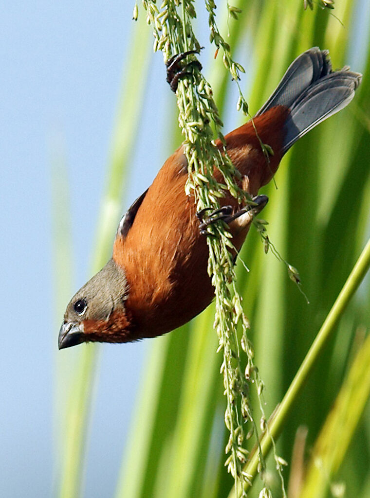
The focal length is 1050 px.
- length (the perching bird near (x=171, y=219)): 10.0cm
